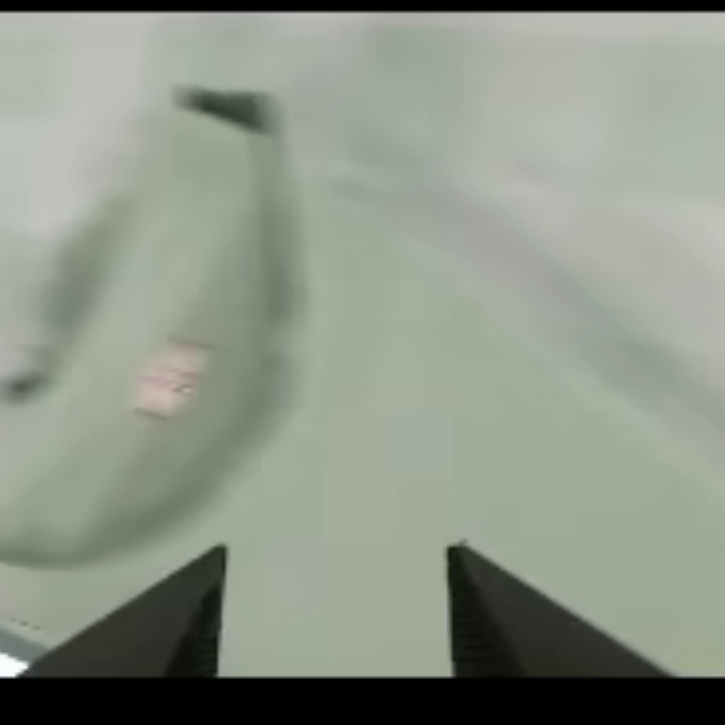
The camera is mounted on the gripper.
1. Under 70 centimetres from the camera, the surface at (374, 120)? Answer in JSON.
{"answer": true}
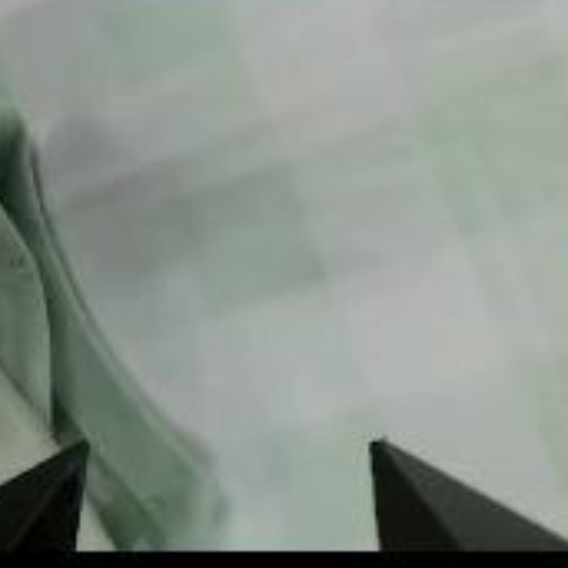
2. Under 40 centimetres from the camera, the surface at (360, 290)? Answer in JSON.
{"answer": true}
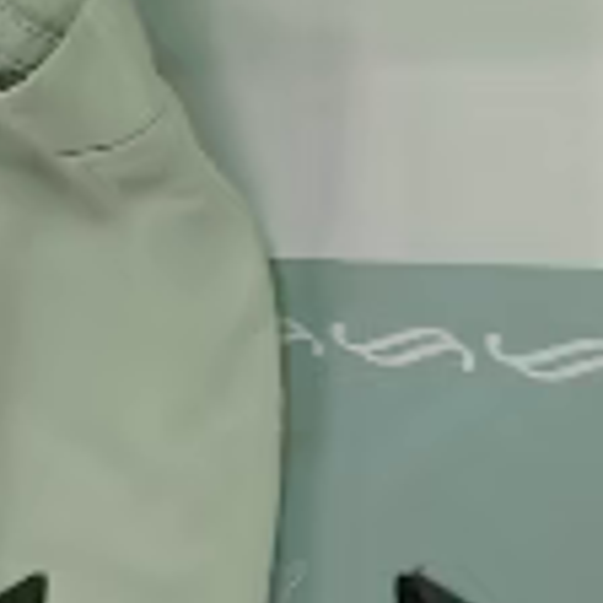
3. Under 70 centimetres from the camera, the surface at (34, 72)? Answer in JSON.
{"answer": true}
